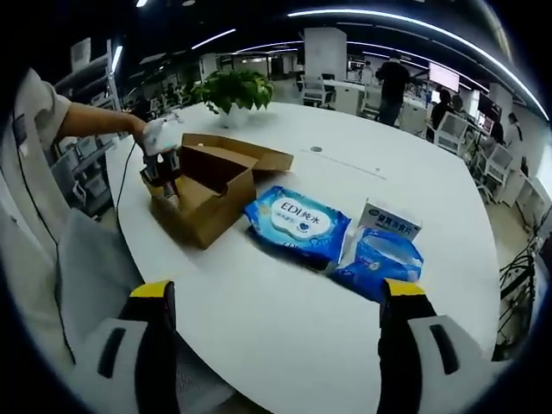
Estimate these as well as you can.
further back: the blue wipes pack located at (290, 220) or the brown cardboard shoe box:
The brown cardboard shoe box.
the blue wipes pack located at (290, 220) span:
17.3 cm.
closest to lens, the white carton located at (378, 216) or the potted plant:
The white carton.
